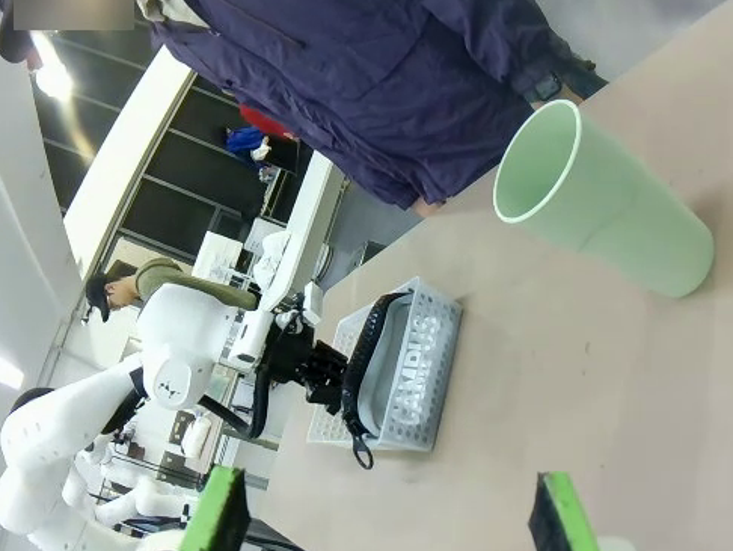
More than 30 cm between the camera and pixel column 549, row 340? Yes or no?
Yes
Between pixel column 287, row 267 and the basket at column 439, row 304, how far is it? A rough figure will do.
148 cm
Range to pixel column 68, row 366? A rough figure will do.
556 cm
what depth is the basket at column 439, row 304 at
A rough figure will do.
67 cm
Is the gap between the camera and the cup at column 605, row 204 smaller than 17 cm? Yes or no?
No
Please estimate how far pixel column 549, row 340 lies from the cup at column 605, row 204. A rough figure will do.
22 cm
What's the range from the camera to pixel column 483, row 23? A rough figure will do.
63 cm
